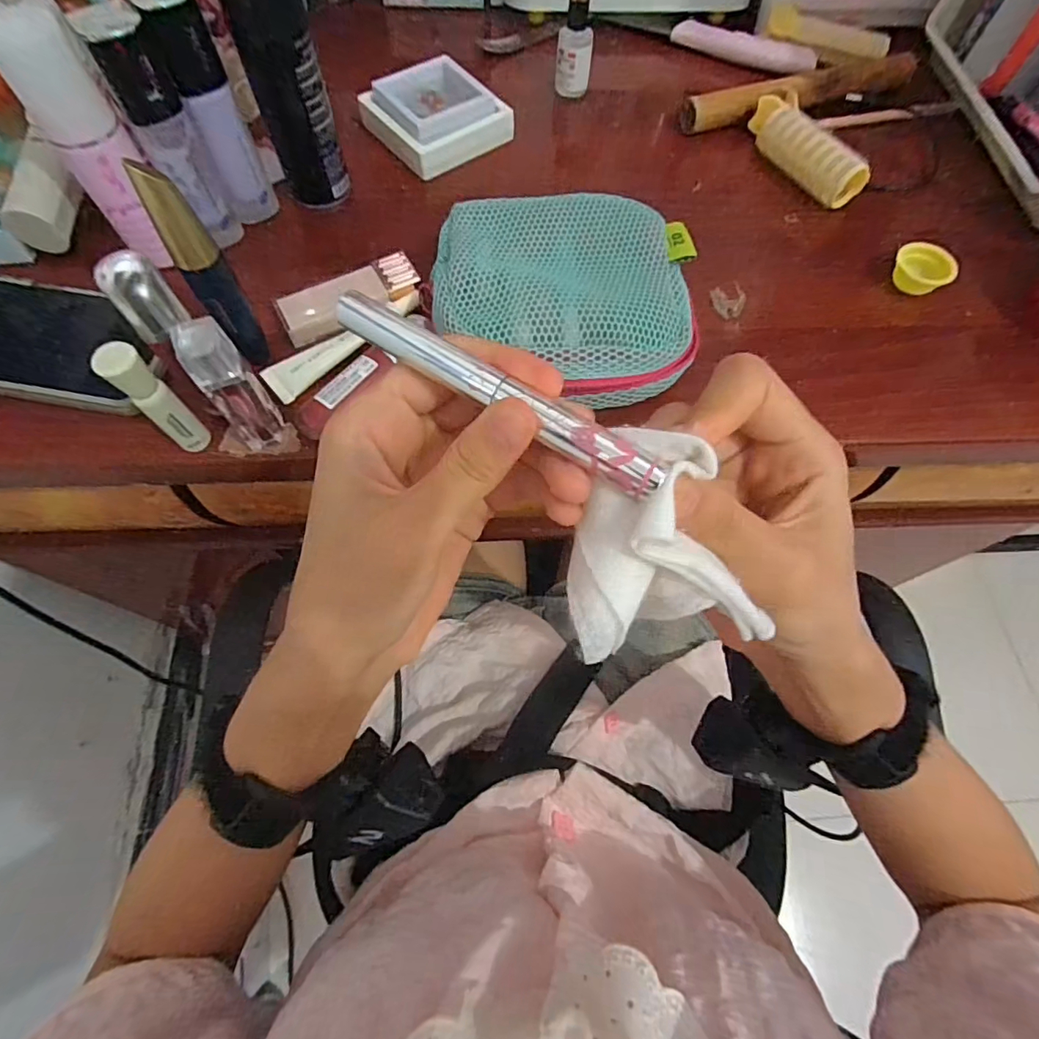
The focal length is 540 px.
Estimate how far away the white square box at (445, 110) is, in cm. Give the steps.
Opposite edges: (377, 140), (487, 88)
Real size ~ 9.5 cm
Apparent size = sqrt((487 - 377)**2 + (140 - 88)**2) = 122 px
Distance = focal length * real size / apparent size = 540 * 9.5 / 122 = 42.0 cm
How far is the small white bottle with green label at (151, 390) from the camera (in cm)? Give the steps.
Opposite edges: (99, 346), (210, 443)
Real size ~ 7.6 cm
Apparent size = sqrt((210 - 99)**2 + (443 - 346)**2) = 147 px
Distance = focal length * real size / apparent size = 540 * 7.6 / 147 = 27.9 cm
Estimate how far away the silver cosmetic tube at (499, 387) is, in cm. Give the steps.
Opposite edges: (337, 304), (659, 485)
Real size ~ 10.9 cm
Apparent size = sqrt((659 - 337)**2 + (485 - 304)**2) = 369 px
Distance = focal length * real size / apparent size = 540 * 10.9 / 369 = 16.0 cm
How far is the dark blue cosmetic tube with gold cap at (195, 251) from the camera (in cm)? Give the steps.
Opposite edges: (131, 159), (269, 363)
Real size ~ 12.7 cm
Apparent size = sqrt((269 - 131)**2 + (363 - 159)**2) = 246 px
Distance = focal length * real size / apparent size = 540 * 12.7 / 246 = 27.9 cm
